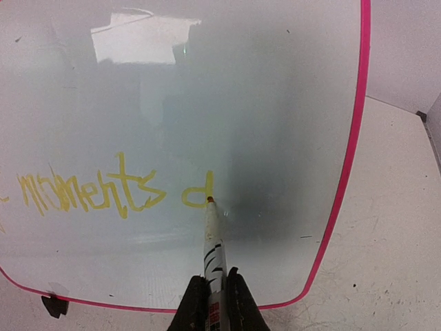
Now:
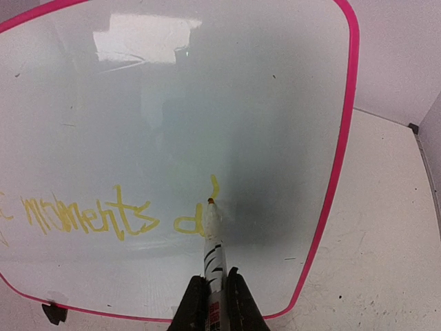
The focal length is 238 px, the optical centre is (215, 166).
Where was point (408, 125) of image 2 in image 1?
[416, 113]
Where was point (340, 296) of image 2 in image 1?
[354, 285]
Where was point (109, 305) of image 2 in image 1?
[111, 295]
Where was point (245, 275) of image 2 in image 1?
[259, 258]
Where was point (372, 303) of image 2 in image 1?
[386, 292]
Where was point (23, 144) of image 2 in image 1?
[21, 114]
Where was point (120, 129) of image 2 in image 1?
[125, 90]
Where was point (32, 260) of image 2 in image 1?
[29, 246]
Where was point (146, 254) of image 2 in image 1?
[151, 235]
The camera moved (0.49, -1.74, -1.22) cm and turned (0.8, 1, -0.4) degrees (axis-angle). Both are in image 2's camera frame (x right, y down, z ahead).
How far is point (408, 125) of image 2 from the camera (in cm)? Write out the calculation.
Match in image 1: (416, 113)
Lens distortion: too large to triangulate
Estimated depth ~ 46.0 cm
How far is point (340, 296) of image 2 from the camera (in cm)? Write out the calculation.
Match in image 1: (354, 285)
Lens distortion: too large to triangulate
Estimated depth ~ 24.0 cm
